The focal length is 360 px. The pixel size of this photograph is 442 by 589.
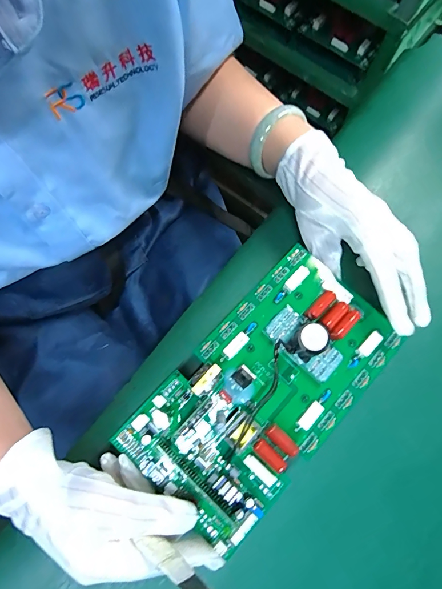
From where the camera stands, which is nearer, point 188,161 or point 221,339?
point 221,339

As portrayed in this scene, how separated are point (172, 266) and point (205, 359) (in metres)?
0.159

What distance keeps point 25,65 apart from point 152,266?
0.760 ft

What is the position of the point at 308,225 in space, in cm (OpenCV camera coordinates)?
(7.8, -6.1, 32.6)

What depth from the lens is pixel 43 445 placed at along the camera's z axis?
25.2 centimetres

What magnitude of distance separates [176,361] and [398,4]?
0.494m

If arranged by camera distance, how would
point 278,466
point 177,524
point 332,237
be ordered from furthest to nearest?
1. point 332,237
2. point 278,466
3. point 177,524

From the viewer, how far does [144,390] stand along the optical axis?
12.49 inches

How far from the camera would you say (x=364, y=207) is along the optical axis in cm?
31.2

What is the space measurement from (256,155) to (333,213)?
0.108 metres

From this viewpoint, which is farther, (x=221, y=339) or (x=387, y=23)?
(x=387, y=23)

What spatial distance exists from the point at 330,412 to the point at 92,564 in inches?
7.88

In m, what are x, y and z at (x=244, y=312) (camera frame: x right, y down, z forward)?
(0.020, 0.016, 0.308)

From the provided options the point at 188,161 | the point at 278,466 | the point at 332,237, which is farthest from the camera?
the point at 188,161

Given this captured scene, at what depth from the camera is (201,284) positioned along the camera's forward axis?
0.414 meters

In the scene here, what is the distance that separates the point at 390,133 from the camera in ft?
1.781

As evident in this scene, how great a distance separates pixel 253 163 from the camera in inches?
14.70

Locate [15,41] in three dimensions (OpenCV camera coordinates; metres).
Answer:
(-0.097, -0.118, 0.174)

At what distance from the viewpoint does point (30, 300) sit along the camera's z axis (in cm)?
40.5

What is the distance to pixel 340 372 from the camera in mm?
300

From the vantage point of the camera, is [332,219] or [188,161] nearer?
[332,219]

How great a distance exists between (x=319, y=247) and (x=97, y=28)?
0.227 m

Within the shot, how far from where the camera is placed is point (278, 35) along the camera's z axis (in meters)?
0.589
